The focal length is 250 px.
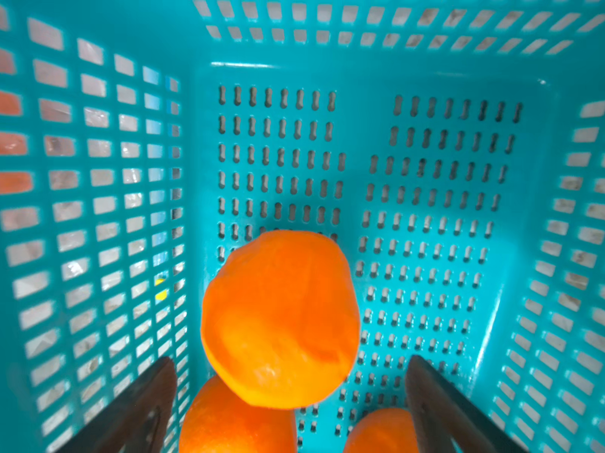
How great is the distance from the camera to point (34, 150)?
79 mm

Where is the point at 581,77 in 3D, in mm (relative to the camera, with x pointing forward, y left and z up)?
(125, -129, 65)

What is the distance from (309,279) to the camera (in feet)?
0.357

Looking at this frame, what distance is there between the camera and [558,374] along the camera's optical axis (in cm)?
13.6

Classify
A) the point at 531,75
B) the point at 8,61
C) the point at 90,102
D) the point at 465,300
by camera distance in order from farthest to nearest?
the point at 465,300 → the point at 531,75 → the point at 90,102 → the point at 8,61

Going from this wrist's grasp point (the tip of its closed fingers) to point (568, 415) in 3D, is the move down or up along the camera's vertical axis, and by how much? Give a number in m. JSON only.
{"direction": "down", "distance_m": 0.036}

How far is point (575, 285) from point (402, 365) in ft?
0.336

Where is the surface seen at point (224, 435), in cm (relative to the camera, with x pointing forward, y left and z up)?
(13.8, 4.3, -10.7)

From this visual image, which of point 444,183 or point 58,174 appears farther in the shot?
point 444,183

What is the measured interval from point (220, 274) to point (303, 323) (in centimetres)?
4.3

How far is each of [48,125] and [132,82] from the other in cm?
4.1

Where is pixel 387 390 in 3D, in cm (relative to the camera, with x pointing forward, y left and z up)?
(18.4, -5.9, -10.8)

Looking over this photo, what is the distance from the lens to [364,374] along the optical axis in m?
0.182

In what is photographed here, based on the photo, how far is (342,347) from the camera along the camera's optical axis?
0.103m

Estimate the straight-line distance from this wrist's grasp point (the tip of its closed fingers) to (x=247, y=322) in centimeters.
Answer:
2.3

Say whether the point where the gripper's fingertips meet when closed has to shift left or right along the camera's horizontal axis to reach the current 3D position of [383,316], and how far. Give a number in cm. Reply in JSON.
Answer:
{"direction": "right", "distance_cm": 5.8}

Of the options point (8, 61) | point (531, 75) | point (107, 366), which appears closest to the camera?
point (8, 61)

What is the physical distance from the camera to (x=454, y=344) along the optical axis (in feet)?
0.570

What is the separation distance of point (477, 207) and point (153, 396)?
179 mm

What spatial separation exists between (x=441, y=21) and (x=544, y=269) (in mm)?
131

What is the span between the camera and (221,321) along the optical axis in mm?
100

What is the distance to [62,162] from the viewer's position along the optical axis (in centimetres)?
8.6

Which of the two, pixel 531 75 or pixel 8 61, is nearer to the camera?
pixel 8 61

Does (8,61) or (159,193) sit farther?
(159,193)

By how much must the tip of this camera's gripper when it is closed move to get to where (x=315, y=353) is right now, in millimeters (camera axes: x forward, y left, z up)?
(2, -9, 5)

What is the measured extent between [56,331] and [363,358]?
170mm

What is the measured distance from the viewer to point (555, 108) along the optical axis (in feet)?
0.448
